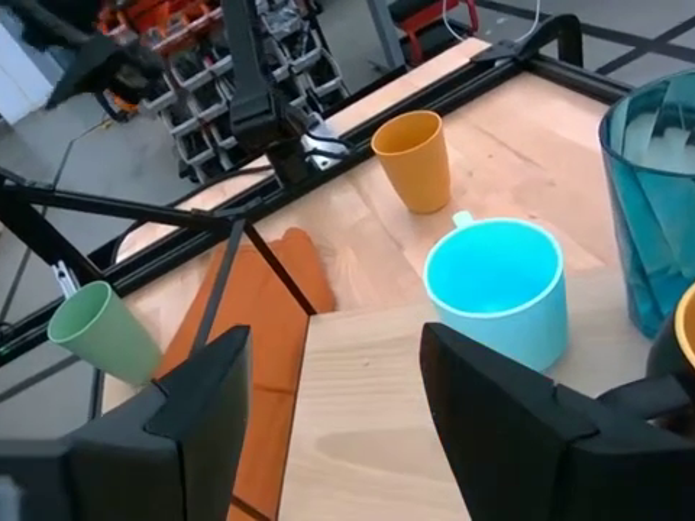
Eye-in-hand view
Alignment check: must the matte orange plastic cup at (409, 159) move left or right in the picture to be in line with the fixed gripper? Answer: Left.
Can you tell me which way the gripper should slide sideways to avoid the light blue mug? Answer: Left.
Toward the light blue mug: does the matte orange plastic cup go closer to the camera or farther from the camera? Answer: Closer.
